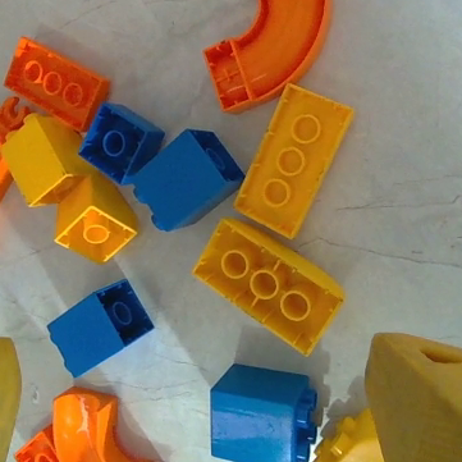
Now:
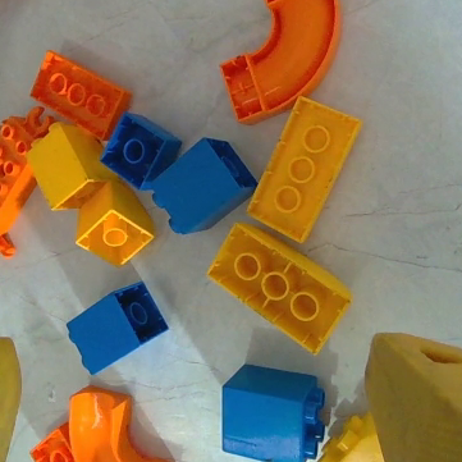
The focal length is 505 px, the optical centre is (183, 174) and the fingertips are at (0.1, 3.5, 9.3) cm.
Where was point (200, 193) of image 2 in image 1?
[184, 188]
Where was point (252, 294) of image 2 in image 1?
[240, 293]
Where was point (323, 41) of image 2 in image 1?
[312, 24]
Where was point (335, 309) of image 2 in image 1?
[328, 308]
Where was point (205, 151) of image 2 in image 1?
[189, 143]
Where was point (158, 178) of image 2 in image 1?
[139, 172]
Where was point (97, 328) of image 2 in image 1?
[80, 328]
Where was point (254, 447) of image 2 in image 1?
[243, 450]
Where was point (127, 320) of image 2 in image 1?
[110, 321]
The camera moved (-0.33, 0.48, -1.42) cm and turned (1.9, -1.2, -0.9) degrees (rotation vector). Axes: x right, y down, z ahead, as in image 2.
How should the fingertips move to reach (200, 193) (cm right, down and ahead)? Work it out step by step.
In image 1: (184, 188)
Lens distortion: small
Without the rotation = (184, 188) rotated by (-1.9, 1.2, 0.9) degrees = (194, 205)
Disparity in y = 205 - 193 = 12 px
Pixels from centre = 205 - 174 = 31 px
Depth = (focal length * move down - pixels from centre * move ahead) / disparity = (505 * 0.48 - 31 * (-1.42)) / 12 = (242.4 - (-44.02)) / 12 = 286.42 / 12 = 23.9 cm
Right of the camera = (x - centre x) * depth / focal length = (200 - 183) * 23.9 / 505 = 0.8 cm
Down from the camera = (y - centre y) * depth / focal length = (193 - 174) * 23.9 / 505 = 0.9 cm
Offset = (right, down, depth) - fingertips = (0.8, 0.9, 23.9) - (0.1, 3.5, 9.3) = (0.7, -2.6, 14.6) cm
Between the fingers? no
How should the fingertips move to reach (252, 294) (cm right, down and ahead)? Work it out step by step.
In image 1: (240, 293)
Lens distortion: small
Without the rotation = (240, 293) rotated by (-1.9, 1.2, 0.9) degrees = (249, 312)
Disparity in y = 312 - 294 = 18 px
Pixels from centre = 312 - 174 = 138 px
Depth = (focal length * move down - pixels from centre * move ahead) / disparity = (505 * 0.48 - 138 * (-1.42)) / 18 = (242.4 - (-195.96)) / 18 = 438.36 / 18 = 24.4 cm
Right of the camera = (x - centre x) * depth / focal length = (252 - 183) * 24.4 / 505 = 3.3 cm
Down from the camera = (y - centre y) * depth / focal length = (294 - 174) * 24.4 / 505 = 5.8 cm
Offset = (right, down, depth) - fingertips = (3.3, 5.8, 24.4) - (0.1, 3.5, 9.3) = (3.2, 2.3, 15.1) cm
Between the fingers? no
